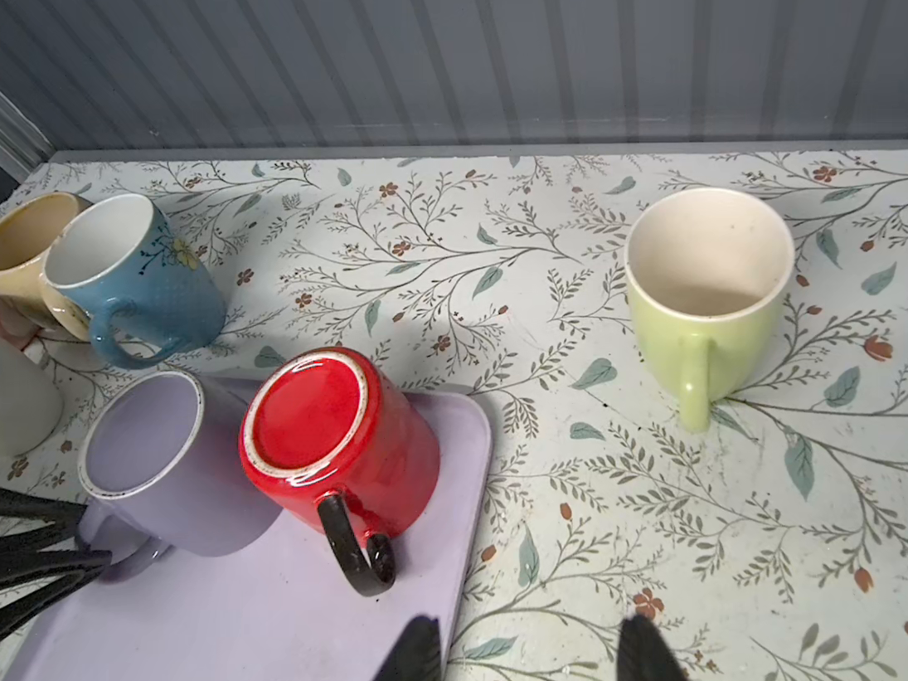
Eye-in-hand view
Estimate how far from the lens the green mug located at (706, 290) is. 353 millimeters or so.
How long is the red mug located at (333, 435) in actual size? Around 114 millimeters long.
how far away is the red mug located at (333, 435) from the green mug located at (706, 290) Estimated: 234 millimeters.
